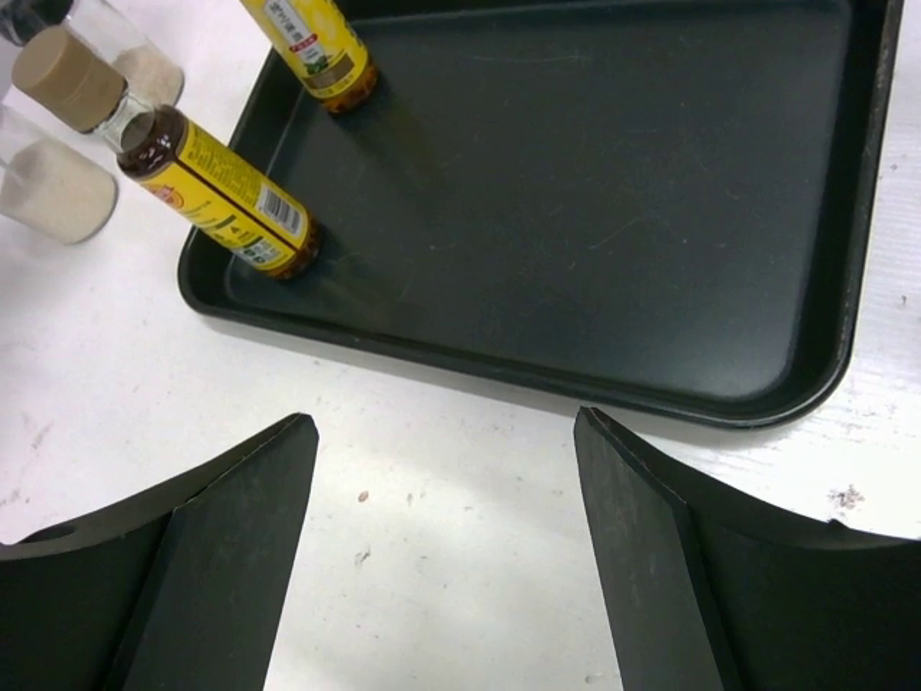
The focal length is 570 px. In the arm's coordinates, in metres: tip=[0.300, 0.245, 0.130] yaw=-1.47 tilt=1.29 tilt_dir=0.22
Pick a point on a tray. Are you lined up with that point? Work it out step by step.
Tray: pixel (606, 202)
Going straight down, the gripper lands at: (546, 485)
Offset right in the image ~ 0.040 m
Offset up in the image ~ 0.131 m
Image right, in the arm's axes = (cos(yaw), sin(yaw)) = (cos(-1.47), sin(-1.47)) = (0.101, -0.995)
Image up, in the arm's axes = (-sin(yaw), cos(yaw)) = (0.995, 0.101)
Move = offset right * image right + offset up * image up = 0.040 * (0.101, -0.995) + 0.131 * (0.995, 0.101) = (0.134, -0.027) m
New position = tip + move = (0.300, 0.245) + (0.134, -0.027) = (0.434, 0.218) m
Distance to move = sqrt(0.134**2 + (-0.027)**2) = 0.137 m
Lined up (within 0.02 m)? 0.137 >= 0.02, so no
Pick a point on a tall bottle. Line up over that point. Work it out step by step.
Tall bottle: pixel (167, 154)
Going straight down, the gripper lands at: (546, 485)
Offset right in the image ~ -0.129 m
Offset up in the image ~ 0.131 m
Image right, in the arm's axes = (cos(yaw), sin(yaw)) = (cos(-1.47), sin(-1.47)) = (0.101, -0.995)
Image up, in the arm's axes = (-sin(yaw), cos(yaw)) = (0.995, 0.101)
Move = offset right * image right + offset up * image up = -0.129 * (0.101, -0.995) + 0.131 * (0.995, 0.101) = (0.117, 0.142) m
New position = tip + move = (0.300, 0.245) + (0.117, 0.142) = (0.417, 0.387) m
Distance to move = sqrt(0.117**2 + 0.142**2) = 0.184 m
Lined up to begin with (within 0.02 m)? 0.184 >= 0.02, so no
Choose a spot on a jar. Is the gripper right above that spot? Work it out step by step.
Jar: pixel (55, 190)
Going straight down, the gripper lands at: (546, 485)
Offset right in the image ~ -0.310 m
Offset up in the image ~ 0.207 m
Image right, in the arm's axes = (cos(yaw), sin(yaw)) = (cos(-1.47), sin(-1.47)) = (0.101, -0.995)
Image up, in the arm's axes = (-sin(yaw), cos(yaw)) = (0.995, 0.101)
Move = offset right * image right + offset up * image up = -0.310 * (0.101, -0.995) + 0.207 * (0.995, 0.101) = (0.175, 0.329) m
New position = tip + move = (0.300, 0.245) + (0.175, 0.329) = (0.475, 0.574) m
Distance to move = sqrt(0.175**2 + 0.329**2) = 0.373 m
Lined up (within 0.02 m)? 0.373 >= 0.02, so no
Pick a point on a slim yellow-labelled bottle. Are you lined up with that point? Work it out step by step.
Slim yellow-labelled bottle: pixel (308, 32)
Going straight down, the gripper lands at: (546, 485)
Offset right in the image ~ -0.097 m
Offset up in the image ~ 0.237 m
Image right, in the arm's axes = (cos(yaw), sin(yaw)) = (cos(-1.47), sin(-1.47)) = (0.101, -0.995)
Image up, in the arm's axes = (-sin(yaw), cos(yaw)) = (0.995, 0.101)
Move = offset right * image right + offset up * image up = -0.097 * (0.101, -0.995) + 0.237 * (0.995, 0.101) = (0.226, 0.120) m
New position = tip + move = (0.300, 0.245) + (0.226, 0.120) = (0.526, 0.365) m
Distance to move = sqrt(0.226**2 + 0.120**2) = 0.256 m
Lined up (within 0.02 m)? 0.256 >= 0.02, so no
